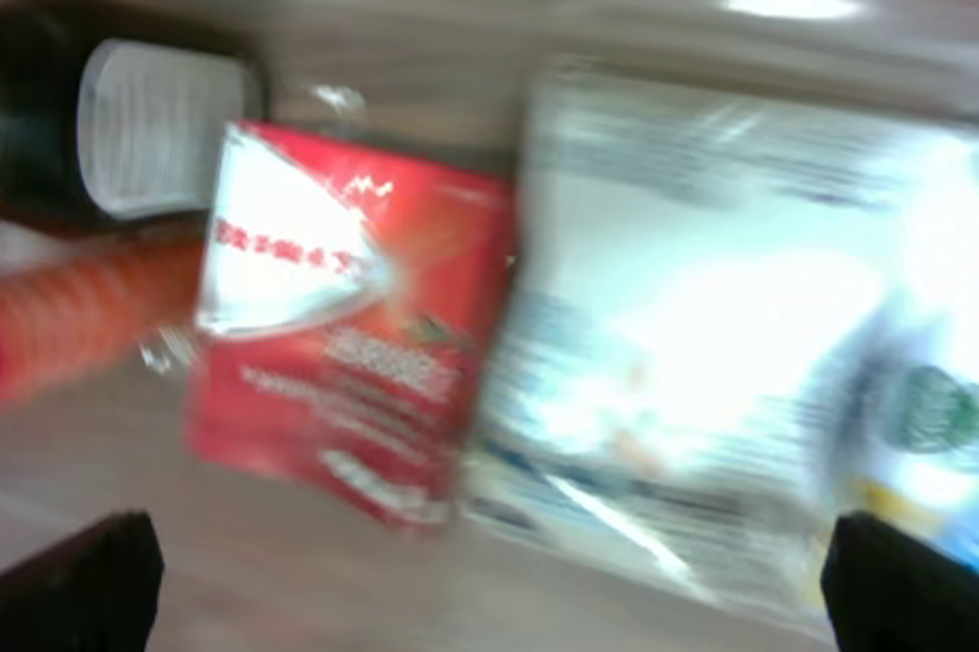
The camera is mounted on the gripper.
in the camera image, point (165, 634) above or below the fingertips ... Below
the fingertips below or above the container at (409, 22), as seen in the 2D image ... Below
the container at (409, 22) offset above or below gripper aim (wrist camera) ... 6 cm up
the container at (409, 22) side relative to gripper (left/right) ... Left
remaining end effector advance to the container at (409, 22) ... 12 cm
